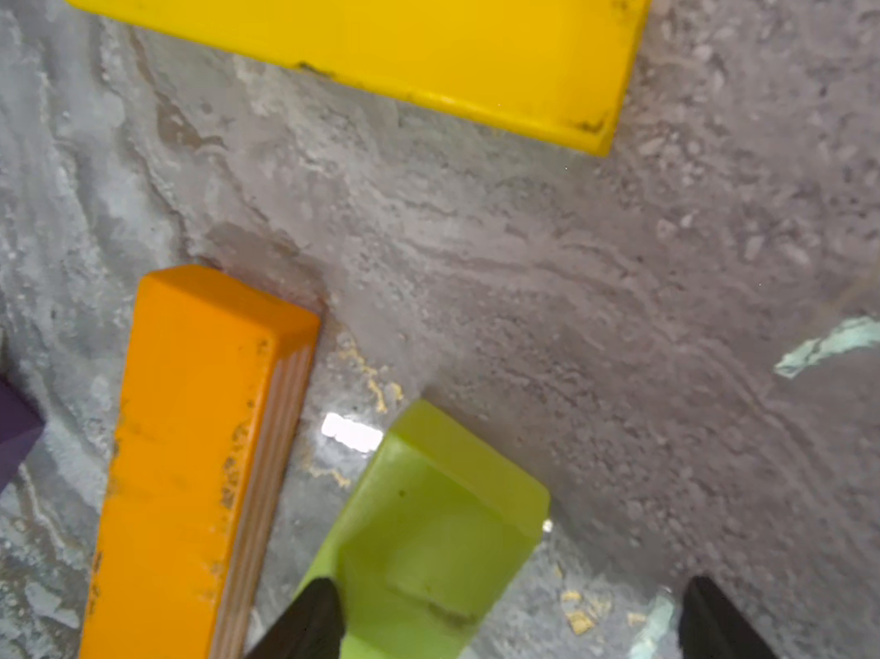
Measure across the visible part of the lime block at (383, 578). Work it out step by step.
True size: about 3.0 cm
Opposite edges: (325, 537), (471, 640)
Apparent size = sqrt((471 - 325)^2 + (640 - 537)^2) = 179 px
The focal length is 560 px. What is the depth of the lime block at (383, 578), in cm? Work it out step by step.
Distance = focal length * true size / apparent size = 560 * 3.0 / 179 = 9.4 cm
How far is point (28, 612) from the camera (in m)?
0.139
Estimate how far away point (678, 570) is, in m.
0.101
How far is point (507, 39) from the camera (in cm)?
7.6
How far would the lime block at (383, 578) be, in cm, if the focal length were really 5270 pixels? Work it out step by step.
Distance = focal length * true size / apparent size = 5270 * 3.0 / 179 = 88.3 cm
